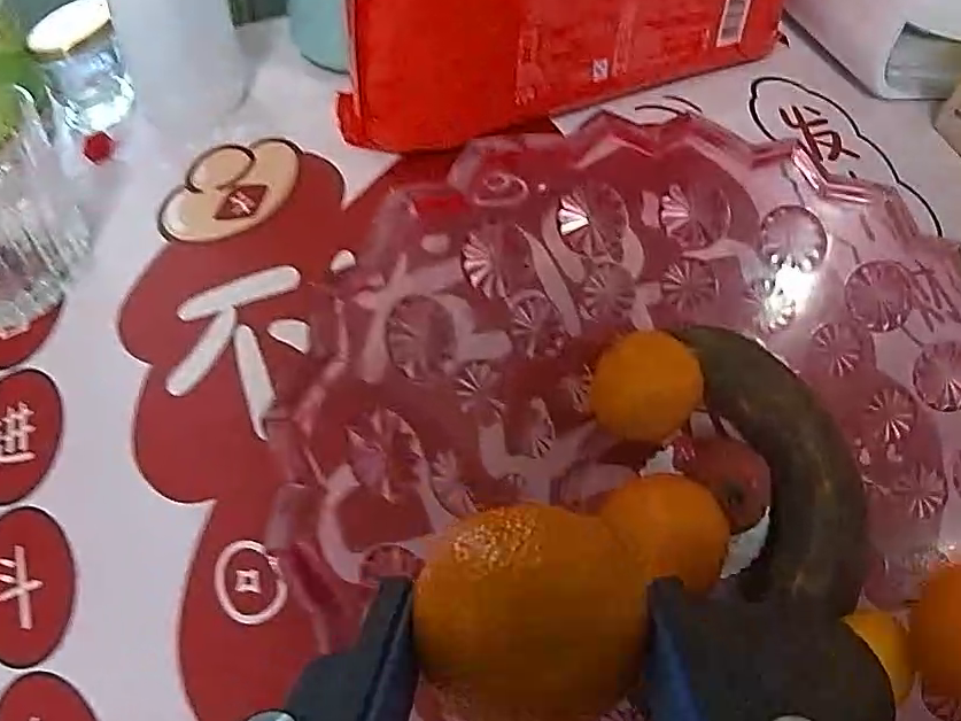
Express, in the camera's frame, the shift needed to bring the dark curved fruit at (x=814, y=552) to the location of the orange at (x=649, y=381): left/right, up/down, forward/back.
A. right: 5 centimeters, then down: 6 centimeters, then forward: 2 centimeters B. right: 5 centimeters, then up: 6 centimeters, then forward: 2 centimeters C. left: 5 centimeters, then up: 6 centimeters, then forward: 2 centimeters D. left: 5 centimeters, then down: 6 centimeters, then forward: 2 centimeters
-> C
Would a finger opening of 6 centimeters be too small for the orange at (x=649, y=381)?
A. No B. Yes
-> A
